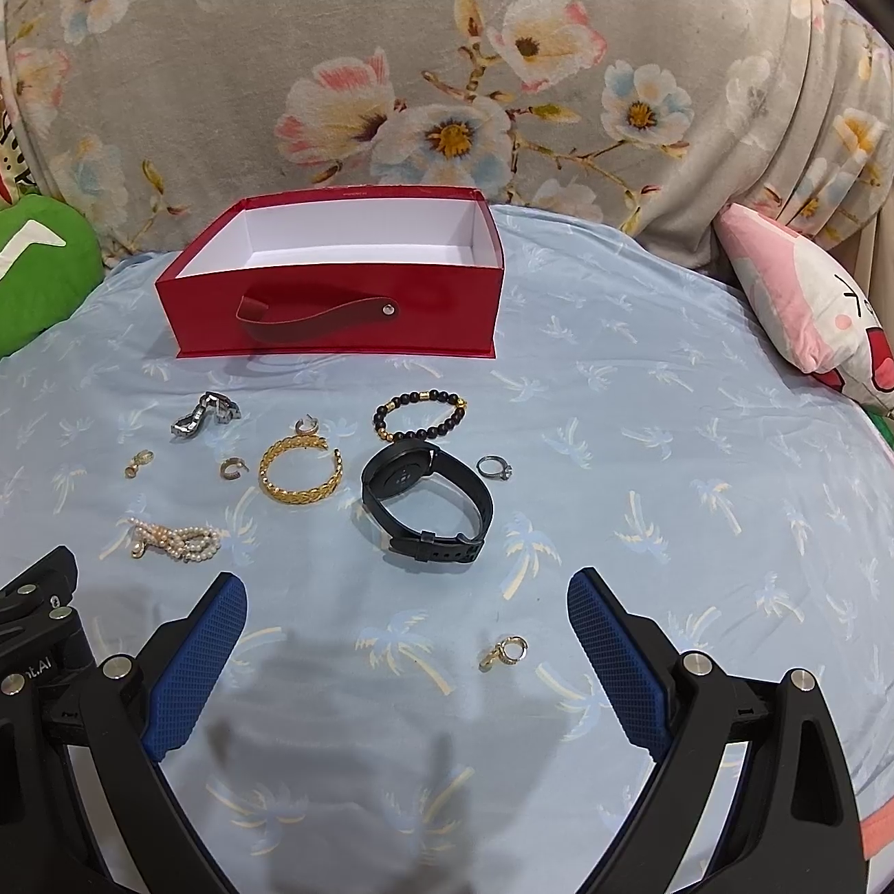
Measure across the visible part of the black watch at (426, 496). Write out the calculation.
Actual span ≈ 6.8 cm
Edge pixels: (406, 555), (443, 451)
Apparent span = √((443 − 406)² + (555 − 451)²) = 110 px
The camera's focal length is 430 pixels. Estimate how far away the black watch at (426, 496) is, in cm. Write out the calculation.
Distance from the camera = focal length × actual span / apparent span = 430 × 6.8 / 110 = 26.6 cm
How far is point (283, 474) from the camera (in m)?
0.288
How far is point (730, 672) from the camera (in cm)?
18.0
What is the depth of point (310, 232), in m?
0.521
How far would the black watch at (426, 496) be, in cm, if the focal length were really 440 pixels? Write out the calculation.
Distance from the camera = focal length × actual span / apparent span = 440 × 6.8 / 110 = 27.2 cm
